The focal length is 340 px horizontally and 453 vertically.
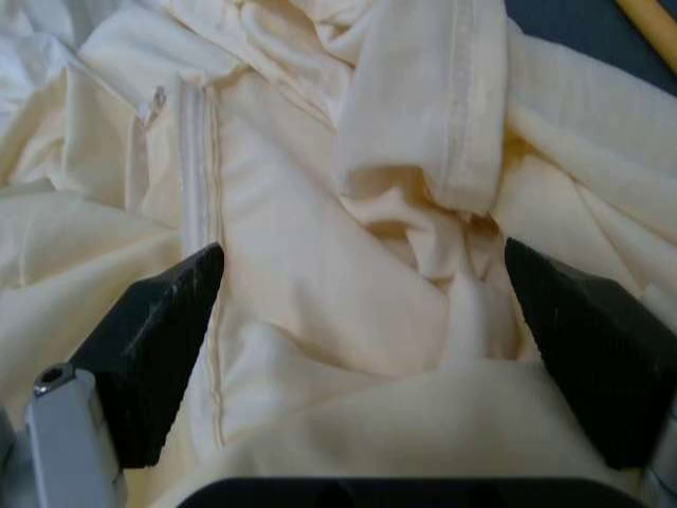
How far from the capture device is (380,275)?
153mm

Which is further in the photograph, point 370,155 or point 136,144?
point 136,144

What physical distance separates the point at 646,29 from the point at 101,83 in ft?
1.191

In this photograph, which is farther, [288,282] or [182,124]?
[182,124]

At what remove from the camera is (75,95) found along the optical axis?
0.259 metres

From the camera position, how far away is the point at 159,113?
0.254m

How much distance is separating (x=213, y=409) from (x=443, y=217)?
0.402ft

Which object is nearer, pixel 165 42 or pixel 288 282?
pixel 288 282

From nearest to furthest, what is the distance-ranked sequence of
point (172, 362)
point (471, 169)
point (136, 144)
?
1. point (172, 362)
2. point (471, 169)
3. point (136, 144)

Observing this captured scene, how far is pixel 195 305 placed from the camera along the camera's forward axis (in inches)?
4.02

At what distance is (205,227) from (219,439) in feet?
0.295

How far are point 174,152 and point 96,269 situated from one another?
0.072 meters

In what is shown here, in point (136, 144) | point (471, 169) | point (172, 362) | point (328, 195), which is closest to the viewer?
point (172, 362)

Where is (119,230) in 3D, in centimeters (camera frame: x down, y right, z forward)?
(-1.1, -13.0, 20.6)

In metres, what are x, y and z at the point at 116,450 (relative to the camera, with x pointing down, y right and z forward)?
(0.031, -0.047, 0.073)

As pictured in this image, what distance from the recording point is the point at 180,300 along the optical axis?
93 millimetres

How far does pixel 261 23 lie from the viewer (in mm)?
236

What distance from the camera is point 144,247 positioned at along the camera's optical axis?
0.200 meters

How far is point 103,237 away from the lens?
206 millimetres

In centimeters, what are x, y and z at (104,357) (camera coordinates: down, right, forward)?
(1.6, -4.9, 7.2)

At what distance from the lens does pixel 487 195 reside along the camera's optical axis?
140 millimetres

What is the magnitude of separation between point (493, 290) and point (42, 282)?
25.2cm
